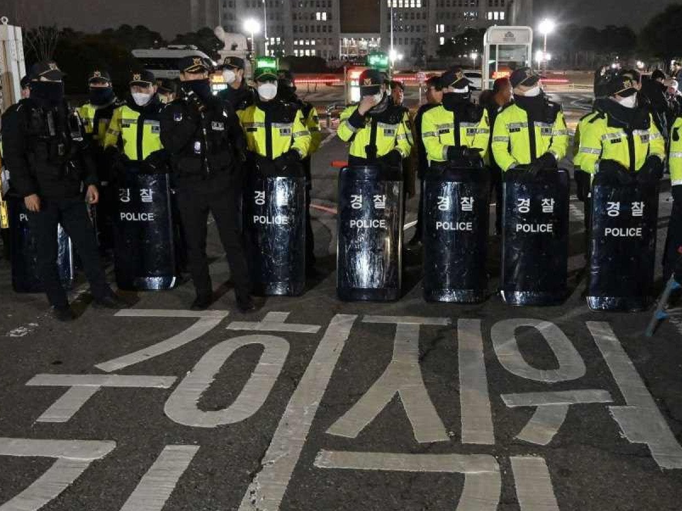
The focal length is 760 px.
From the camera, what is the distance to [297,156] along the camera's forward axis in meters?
6.85

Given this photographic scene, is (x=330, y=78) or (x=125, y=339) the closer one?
(x=125, y=339)

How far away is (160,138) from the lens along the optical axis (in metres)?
6.34

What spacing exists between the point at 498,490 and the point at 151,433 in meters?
1.99

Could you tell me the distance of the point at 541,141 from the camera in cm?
637

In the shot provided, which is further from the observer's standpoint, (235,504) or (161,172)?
(161,172)

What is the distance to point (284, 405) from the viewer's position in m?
4.74

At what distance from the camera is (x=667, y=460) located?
3954 millimetres

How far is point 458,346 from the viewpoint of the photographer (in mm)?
5675

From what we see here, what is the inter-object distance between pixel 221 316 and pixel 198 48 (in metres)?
49.0

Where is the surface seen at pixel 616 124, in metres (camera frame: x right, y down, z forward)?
(2.30, -1.10, 6.17)

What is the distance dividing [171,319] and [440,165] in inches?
104

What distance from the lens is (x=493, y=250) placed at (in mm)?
8622

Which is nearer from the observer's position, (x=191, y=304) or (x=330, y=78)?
(x=191, y=304)

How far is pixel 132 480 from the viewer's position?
393 cm

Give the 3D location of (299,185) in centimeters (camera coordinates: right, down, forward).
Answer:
(-37, -62, 677)

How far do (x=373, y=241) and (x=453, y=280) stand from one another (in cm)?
79

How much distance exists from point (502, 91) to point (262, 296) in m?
4.25

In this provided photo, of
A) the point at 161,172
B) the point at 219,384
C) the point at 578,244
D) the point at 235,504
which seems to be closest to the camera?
the point at 235,504

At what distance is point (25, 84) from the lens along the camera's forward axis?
21.7ft

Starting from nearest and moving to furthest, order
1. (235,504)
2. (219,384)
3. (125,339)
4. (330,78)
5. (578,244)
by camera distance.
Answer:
(235,504)
(219,384)
(125,339)
(578,244)
(330,78)

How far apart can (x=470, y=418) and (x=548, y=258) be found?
2346mm

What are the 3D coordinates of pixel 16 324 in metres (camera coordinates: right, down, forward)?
(-2.66, 0.57, 6.42)
